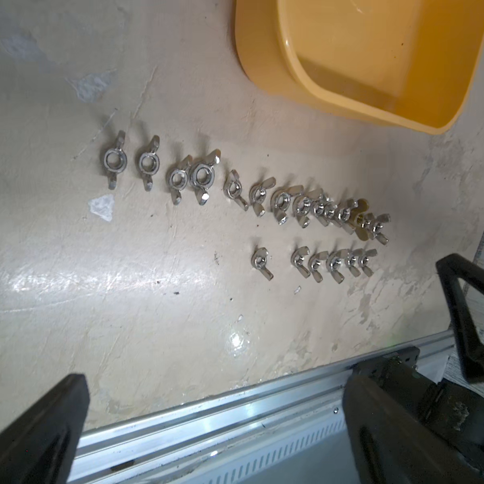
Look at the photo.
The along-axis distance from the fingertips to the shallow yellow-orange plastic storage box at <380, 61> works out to 10.3 inches.
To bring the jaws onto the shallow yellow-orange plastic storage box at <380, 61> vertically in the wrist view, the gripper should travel 4.4 inches up.
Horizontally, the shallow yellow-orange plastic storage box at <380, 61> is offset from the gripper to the right.
